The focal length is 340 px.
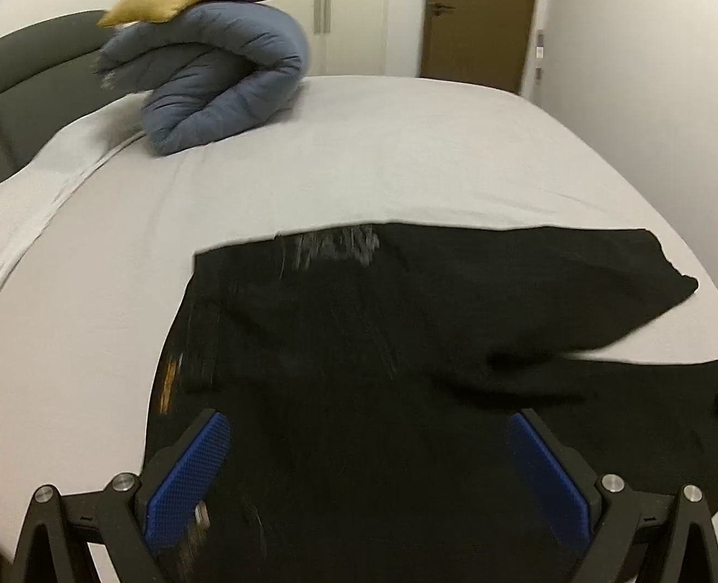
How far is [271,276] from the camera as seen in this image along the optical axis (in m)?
0.348

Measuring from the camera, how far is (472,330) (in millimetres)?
302

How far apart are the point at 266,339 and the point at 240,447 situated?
0.332ft

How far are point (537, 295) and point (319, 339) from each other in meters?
0.237

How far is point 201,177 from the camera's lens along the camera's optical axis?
1.962ft

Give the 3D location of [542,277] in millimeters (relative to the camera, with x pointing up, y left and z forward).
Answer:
(18, -215, 355)

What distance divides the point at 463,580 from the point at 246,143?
0.850m

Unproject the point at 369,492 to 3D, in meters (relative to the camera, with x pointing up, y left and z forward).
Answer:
(-0.141, -0.007, 0.208)

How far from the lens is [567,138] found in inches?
33.75

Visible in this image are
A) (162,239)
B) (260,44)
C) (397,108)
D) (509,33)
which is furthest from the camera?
(509,33)

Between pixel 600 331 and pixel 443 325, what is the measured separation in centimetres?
19.3

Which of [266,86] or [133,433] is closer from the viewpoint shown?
[133,433]

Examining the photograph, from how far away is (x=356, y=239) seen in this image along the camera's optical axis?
39.4 centimetres

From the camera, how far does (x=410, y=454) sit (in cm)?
22.9

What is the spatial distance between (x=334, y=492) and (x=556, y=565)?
18.6 cm

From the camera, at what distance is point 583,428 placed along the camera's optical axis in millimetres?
235

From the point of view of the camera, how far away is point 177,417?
0.772ft

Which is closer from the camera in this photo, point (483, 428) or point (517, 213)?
point (483, 428)

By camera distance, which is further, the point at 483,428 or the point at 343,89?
the point at 343,89

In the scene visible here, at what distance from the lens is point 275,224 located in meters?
0.476

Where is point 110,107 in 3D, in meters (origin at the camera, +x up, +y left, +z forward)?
(0.728, 0.960, 0.898)

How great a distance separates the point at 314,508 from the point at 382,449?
67 millimetres

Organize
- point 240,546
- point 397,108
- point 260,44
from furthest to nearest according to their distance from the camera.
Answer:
1. point 397,108
2. point 260,44
3. point 240,546
